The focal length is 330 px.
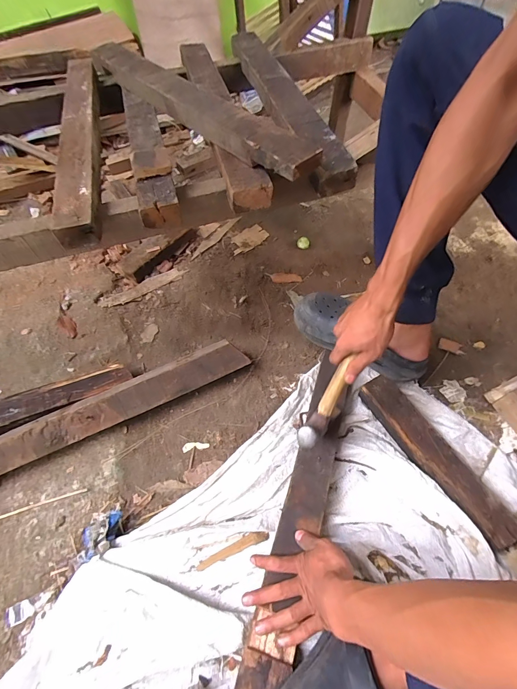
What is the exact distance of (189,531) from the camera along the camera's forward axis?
50.7cm

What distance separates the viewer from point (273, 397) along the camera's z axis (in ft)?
2.191

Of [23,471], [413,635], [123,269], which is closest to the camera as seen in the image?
[413,635]

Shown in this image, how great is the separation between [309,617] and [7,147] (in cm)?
142.2

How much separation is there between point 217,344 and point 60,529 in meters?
0.404

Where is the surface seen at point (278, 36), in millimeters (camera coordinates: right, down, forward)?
(47, -729, 786)

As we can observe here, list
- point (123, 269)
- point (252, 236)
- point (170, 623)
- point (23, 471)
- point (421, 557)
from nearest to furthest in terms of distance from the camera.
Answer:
point (170, 623) → point (421, 557) → point (23, 471) → point (123, 269) → point (252, 236)

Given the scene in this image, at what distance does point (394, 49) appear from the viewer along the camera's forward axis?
1725 millimetres

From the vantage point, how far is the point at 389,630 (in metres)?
0.258

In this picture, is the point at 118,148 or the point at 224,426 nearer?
the point at 224,426

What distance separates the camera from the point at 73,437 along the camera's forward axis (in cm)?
59.1

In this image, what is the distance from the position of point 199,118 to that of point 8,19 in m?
1.120

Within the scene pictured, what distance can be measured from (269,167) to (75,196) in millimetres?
294

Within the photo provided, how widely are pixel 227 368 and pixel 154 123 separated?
478 millimetres

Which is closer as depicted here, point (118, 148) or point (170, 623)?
point (170, 623)

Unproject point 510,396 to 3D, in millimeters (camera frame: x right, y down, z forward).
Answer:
(462, 95, 609)

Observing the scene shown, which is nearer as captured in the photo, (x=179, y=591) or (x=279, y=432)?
(x=179, y=591)

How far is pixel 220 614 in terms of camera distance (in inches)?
17.60

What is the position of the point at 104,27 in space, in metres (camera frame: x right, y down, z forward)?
(-0.524, -1.080, 1.132)

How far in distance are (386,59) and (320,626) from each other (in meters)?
2.249

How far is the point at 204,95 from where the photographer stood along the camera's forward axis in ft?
1.930

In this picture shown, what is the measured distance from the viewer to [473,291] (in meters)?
0.828

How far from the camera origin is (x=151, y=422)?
0.645 metres
